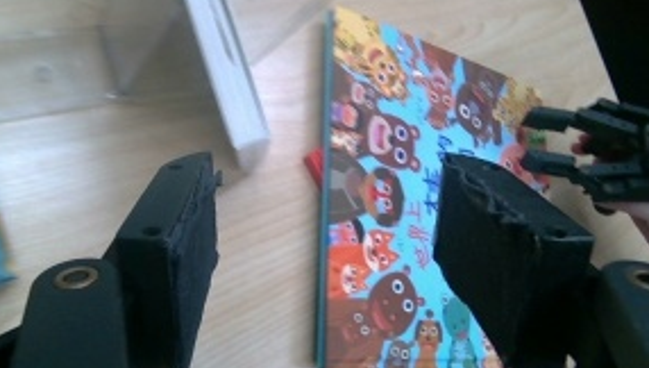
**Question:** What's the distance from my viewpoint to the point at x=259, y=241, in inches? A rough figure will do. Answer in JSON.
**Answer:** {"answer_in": 13}

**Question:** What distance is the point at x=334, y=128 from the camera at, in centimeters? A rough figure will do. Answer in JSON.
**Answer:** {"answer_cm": 35}

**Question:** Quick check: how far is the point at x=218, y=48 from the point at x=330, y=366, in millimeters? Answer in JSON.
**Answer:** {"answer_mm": 212}

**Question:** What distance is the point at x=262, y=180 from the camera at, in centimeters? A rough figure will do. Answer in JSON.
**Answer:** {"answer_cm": 34}

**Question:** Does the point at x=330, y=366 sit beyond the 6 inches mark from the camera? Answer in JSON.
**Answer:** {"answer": true}

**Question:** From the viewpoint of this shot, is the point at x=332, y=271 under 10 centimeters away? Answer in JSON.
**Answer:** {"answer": false}

